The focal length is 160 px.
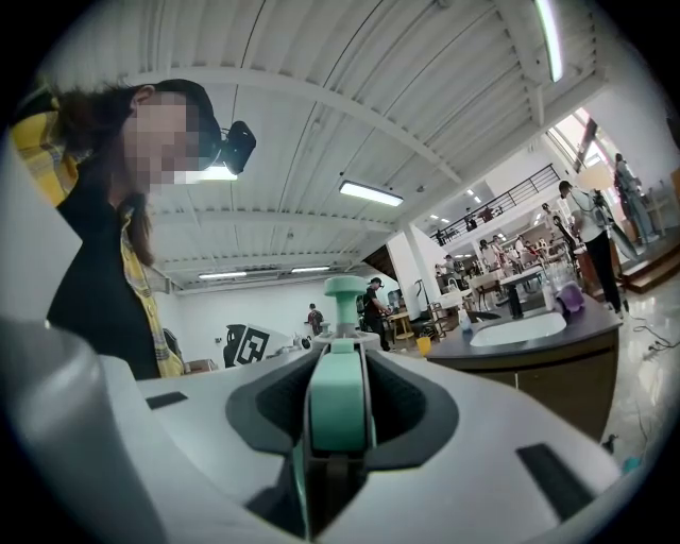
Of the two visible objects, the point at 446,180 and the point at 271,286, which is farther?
the point at 271,286

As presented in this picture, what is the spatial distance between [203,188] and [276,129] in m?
1.237

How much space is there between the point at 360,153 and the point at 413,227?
2.415 m

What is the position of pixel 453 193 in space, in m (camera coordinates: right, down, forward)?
(2.184, -1.514, 2.614)

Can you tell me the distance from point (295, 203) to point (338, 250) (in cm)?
247.8

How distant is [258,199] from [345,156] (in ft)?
4.549

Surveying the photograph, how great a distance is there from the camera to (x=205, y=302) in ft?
12.915

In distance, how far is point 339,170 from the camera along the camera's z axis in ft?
6.654

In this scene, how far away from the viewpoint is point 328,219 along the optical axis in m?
3.035

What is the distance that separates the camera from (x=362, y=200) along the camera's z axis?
9.255 ft

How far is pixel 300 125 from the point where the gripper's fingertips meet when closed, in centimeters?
199.5

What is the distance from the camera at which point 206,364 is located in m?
2.464

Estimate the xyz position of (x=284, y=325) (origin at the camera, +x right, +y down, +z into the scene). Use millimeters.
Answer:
(-1806, 1714, 4684)

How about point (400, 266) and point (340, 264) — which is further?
point (340, 264)

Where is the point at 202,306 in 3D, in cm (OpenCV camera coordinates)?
(-421.0, 108.2, 386.6)

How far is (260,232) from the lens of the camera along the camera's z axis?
289.6 cm

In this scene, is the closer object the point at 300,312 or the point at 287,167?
the point at 287,167

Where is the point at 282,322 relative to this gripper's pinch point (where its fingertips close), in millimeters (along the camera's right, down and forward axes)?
(-1867, 1564, 4586)

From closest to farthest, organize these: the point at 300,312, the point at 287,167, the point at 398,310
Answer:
the point at 287,167, the point at 398,310, the point at 300,312

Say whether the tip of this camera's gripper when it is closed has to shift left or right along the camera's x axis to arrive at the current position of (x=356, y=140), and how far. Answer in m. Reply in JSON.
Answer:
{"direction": "right", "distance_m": 0.178}

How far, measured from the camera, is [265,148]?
1413 millimetres

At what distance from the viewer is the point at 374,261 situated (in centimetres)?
532.7

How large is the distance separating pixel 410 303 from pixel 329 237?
9.037ft

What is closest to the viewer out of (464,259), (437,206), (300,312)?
(437,206)

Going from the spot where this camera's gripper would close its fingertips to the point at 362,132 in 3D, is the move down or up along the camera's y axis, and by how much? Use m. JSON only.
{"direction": "up", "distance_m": 1.665}

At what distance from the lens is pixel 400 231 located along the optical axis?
383.0 cm

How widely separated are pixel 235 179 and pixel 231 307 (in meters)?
4.197
